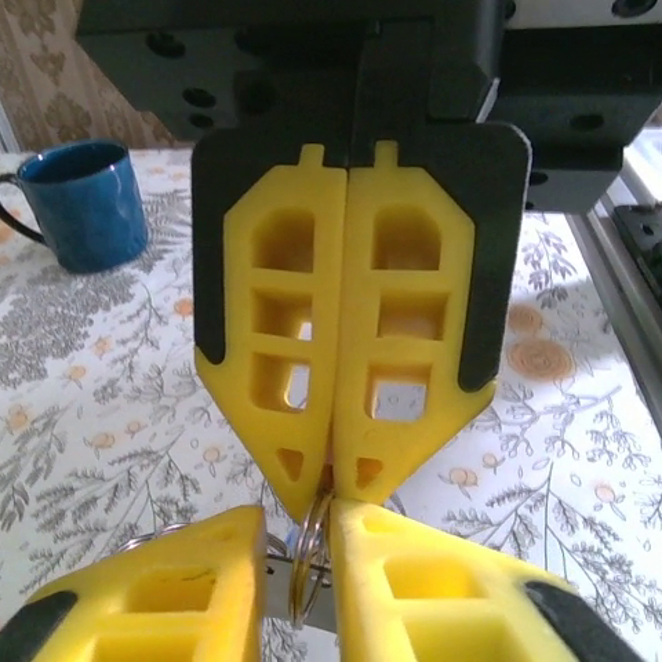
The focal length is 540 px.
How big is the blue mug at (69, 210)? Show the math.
Physical size ≈ 11.4 cm
Edge pixels: (13, 227), (139, 191)
Apparent size = sqrt((139 - 13)^2 + (227 - 191)^2) = 131 px
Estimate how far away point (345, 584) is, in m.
0.069
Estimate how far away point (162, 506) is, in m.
0.276
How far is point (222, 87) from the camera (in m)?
0.102
